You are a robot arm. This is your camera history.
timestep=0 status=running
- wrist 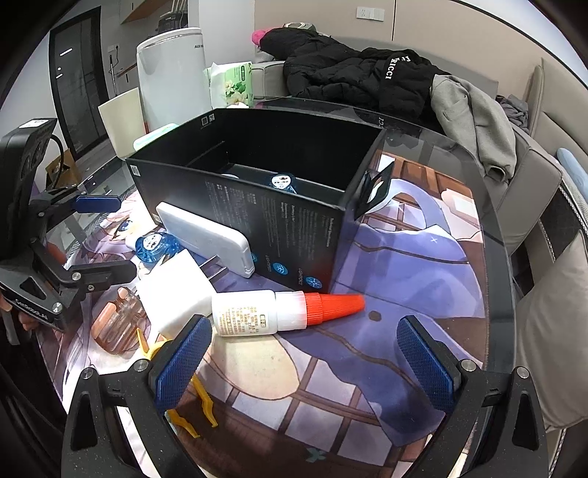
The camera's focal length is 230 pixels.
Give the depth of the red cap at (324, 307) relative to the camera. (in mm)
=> 120 mm, roughly.
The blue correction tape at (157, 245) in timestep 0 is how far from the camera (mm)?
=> Roughly 144 mm.
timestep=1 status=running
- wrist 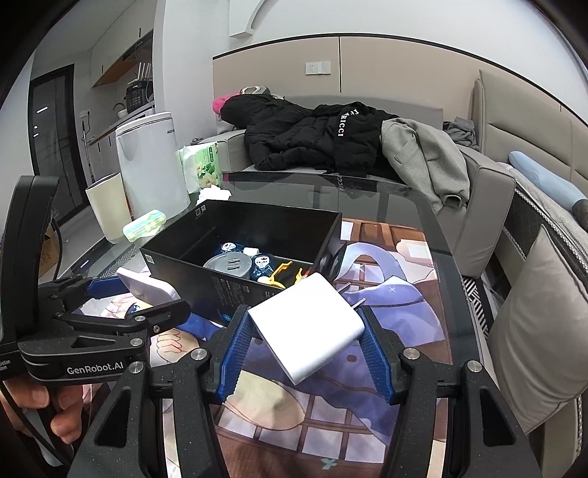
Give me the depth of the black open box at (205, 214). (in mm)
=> 271 mm.
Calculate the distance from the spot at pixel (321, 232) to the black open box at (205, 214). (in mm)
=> About 153 mm, straight-line.
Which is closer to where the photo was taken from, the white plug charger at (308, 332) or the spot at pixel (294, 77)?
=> It's the white plug charger at (308, 332).
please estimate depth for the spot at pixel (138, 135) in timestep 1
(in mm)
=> Looks like 288 mm.
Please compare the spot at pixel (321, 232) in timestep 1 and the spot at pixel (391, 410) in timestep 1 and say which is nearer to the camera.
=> It's the spot at pixel (391, 410) in timestep 1.
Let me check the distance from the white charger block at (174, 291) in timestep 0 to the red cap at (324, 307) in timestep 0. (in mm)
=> I'd say 85 mm.
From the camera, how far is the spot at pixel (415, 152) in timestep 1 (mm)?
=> Depth: 711 mm.
